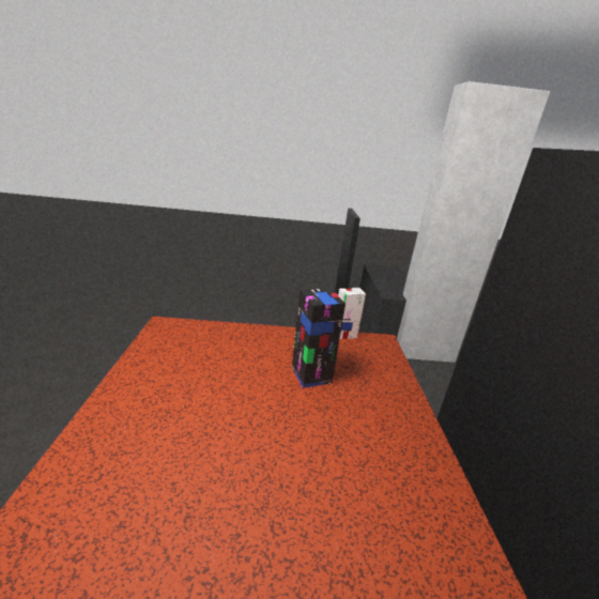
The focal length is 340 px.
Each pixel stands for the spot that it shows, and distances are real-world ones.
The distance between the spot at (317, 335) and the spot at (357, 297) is 27 cm.
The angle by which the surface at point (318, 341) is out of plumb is 0 degrees.
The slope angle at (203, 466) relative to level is 0 degrees.
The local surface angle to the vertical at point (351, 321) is 0 degrees.
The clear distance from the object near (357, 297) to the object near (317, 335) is 14 cm.
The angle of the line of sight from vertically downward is 65 degrees.
